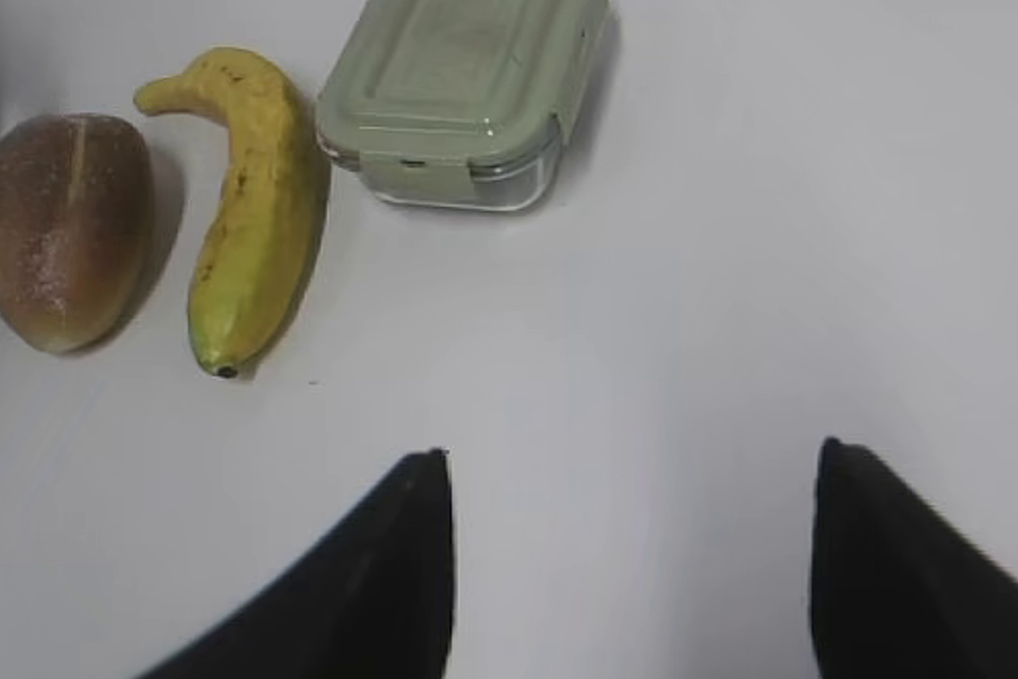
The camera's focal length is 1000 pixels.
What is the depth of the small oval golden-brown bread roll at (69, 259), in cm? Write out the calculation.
Actual span ≈ 10.2 cm
Endpoints: (69, 115), (69, 352)
Apparent span = 352 - 115 = 237 px
Depth = focal length · actual span / apparent span = 1000 · 10.2 / 237 = 43.0 cm
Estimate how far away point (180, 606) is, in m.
0.362
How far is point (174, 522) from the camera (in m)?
0.382
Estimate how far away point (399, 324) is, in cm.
42.2
